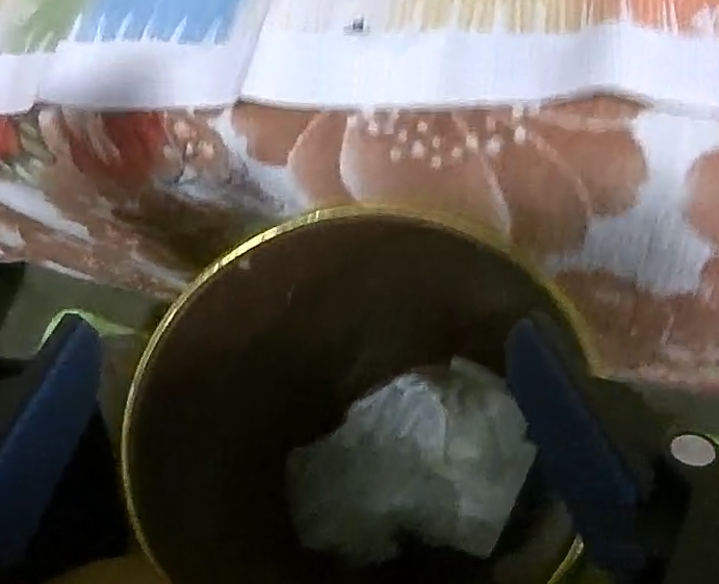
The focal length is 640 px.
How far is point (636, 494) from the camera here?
78 mm

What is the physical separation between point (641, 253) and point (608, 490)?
0.741ft

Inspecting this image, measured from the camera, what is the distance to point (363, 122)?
0.298 metres

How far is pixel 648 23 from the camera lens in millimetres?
253

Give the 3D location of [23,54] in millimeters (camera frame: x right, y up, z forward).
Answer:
(-240, 162, 388)

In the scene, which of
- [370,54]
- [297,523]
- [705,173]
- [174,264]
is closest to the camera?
[705,173]

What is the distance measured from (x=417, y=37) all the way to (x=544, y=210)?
0.338 feet

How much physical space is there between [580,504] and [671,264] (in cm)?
22.6

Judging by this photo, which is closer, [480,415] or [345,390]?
[480,415]

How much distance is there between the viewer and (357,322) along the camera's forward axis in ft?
1.483

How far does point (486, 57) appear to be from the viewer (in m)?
0.277

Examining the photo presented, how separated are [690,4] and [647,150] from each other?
79mm

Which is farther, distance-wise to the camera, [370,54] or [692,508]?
[370,54]

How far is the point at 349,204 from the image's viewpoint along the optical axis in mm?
330

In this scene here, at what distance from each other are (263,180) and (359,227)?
5.7 centimetres

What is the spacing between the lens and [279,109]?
1.018ft

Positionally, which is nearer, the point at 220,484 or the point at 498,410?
the point at 220,484

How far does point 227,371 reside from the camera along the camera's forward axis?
0.396m

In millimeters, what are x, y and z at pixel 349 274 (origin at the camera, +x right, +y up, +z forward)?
(-6, 11, 390)

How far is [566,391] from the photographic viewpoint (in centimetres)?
10.0

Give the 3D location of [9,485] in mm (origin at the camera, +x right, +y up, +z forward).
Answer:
(-48, -30, 78)

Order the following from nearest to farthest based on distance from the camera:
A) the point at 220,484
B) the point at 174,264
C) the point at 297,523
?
the point at 220,484 → the point at 297,523 → the point at 174,264

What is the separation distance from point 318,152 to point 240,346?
0.474 feet
